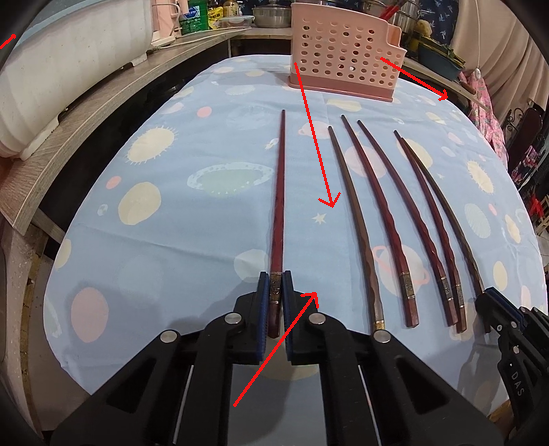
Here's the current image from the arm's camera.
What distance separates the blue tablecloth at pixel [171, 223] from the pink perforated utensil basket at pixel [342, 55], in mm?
314 millimeters
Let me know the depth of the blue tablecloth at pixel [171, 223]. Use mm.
149 millimeters
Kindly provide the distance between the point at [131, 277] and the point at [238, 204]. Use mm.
100 millimeters
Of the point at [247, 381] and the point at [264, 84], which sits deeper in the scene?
the point at [264, 84]
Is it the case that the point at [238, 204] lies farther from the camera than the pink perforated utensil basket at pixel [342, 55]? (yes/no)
no
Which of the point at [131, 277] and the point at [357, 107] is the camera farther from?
the point at [357, 107]
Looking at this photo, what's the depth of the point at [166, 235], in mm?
144 millimeters
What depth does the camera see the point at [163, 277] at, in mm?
127 millimeters
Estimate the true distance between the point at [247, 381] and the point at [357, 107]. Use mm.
324 millimeters
